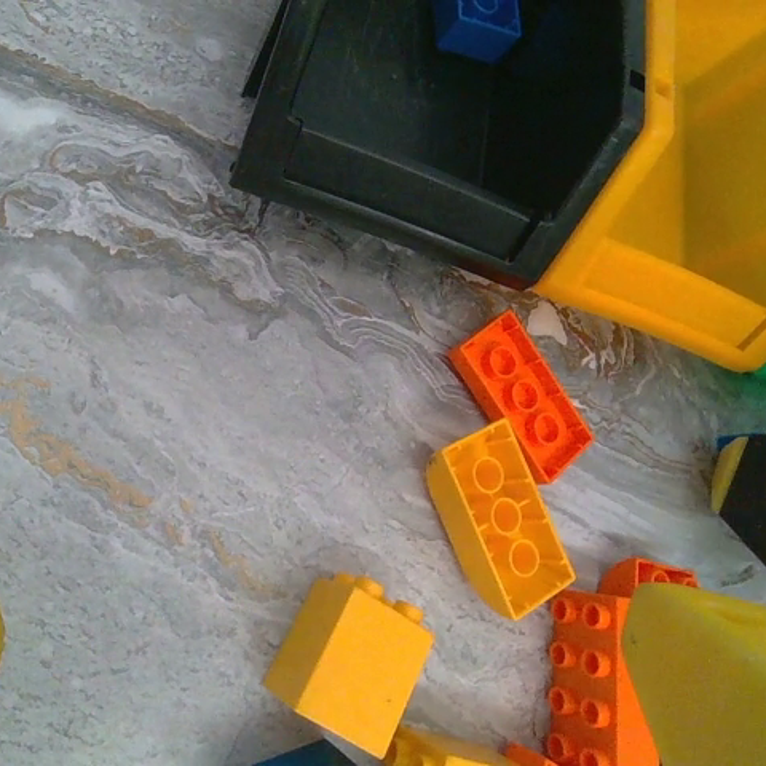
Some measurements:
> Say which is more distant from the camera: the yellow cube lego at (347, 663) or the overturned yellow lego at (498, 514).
The overturned yellow lego.
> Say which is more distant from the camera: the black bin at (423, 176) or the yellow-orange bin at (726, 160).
The yellow-orange bin.
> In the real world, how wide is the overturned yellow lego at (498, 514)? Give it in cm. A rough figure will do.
4 centimetres.
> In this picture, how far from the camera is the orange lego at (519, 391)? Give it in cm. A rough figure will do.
25 centimetres.
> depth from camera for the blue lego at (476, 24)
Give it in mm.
262 millimetres.
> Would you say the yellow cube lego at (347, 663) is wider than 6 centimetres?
No.
